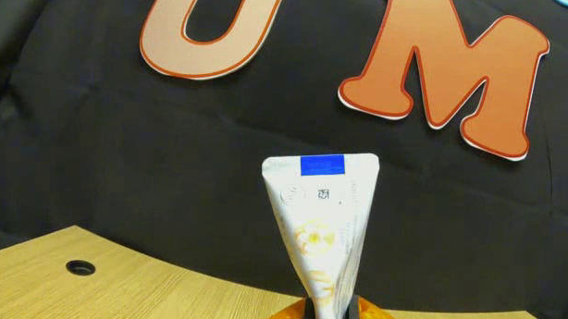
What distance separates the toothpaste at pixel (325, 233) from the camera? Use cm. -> 11.2 cm.
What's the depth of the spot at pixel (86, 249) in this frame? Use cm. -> 51.1 cm.
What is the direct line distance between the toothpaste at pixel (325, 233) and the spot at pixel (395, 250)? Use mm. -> 466 mm.
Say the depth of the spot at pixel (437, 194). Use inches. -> 19.0 in.
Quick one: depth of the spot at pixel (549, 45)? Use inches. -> 16.2 in.
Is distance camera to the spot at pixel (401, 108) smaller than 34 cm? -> Nope.
